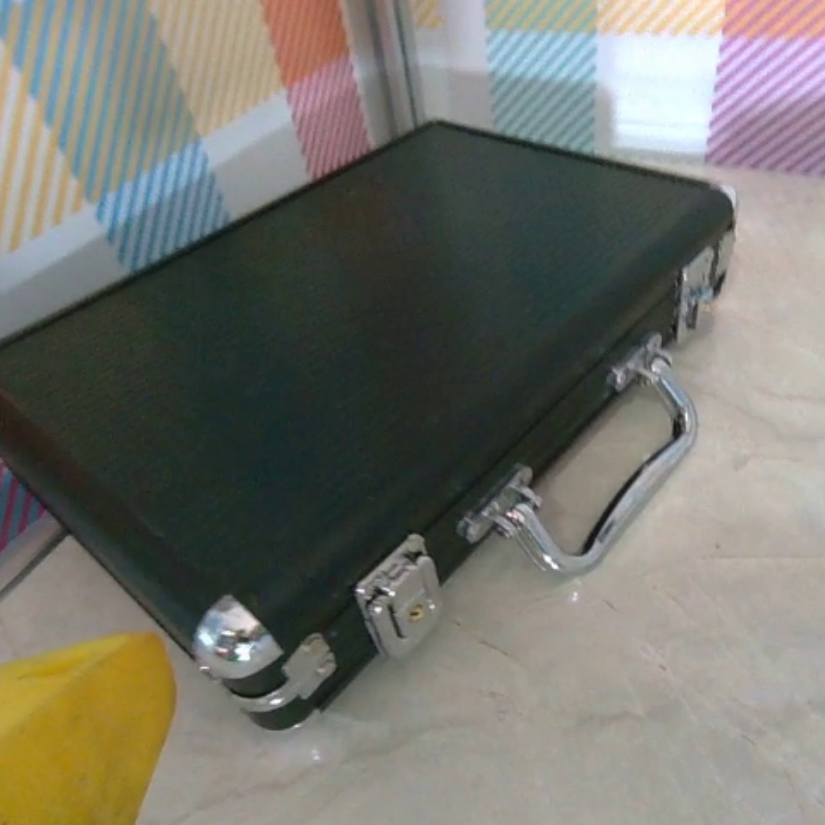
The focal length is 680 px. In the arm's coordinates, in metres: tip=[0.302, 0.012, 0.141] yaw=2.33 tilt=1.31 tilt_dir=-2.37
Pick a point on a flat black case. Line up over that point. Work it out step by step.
Flat black case: at (308, 361)
Going straight down, the gripper lands: below the picture
Error right in the picture ≈ -0.074 m
Error up in the picture ≈ 0.153 m
Picture right, in the arm's axes = (cos(yaw), sin(yaw)) = (cos(2.33), sin(2.33)) = (-0.688, 0.725)
Picture up, in the arm's axes = (-sin(yaw), cos(yaw)) = (-0.725, -0.688)
Move = error right × picture right + error up × picture up = -0.074 × (-0.688, 0.725) + 0.153 × (-0.725, -0.688) = (-0.060, -0.159) m
New position = tip + move = (0.302, 0.012) + (-0.060, -0.159) = (0.242, -0.147) m
Length of the move = √((-0.060)² + (-0.159)²) = 0.170 m
Lined up already (within 0.02 m)? 0.170 ≥ 0.02, so no
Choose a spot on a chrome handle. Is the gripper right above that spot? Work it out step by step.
Chrome handle: at (643, 473)
Going straight down, the gripper lands: below the picture
Error right in the picture ≈ 0.051 m
Error up in the picture ≈ 0.139 m
Picture right, in the arm's axes = (cos(yaw), sin(yaw)) = (cos(2.33), sin(2.33)) = (-0.688, 0.725)
Picture up, in the arm's axes = (-sin(yaw), cos(yaw)) = (-0.725, -0.688)
Move = error right × picture right + error up × picture up = 0.051 × (-0.688, 0.725) + 0.139 × (-0.725, -0.688) = (-0.136, -0.059) m
New position = tip + move = (0.302, 0.012) + (-0.136, -0.059) = (0.166, -0.047) m
Length of the move = √((-0.136)² + (-0.059)²) = 0.148 m
Lined up (within 0.02 m)? 0.148 ≥ 0.02, so no
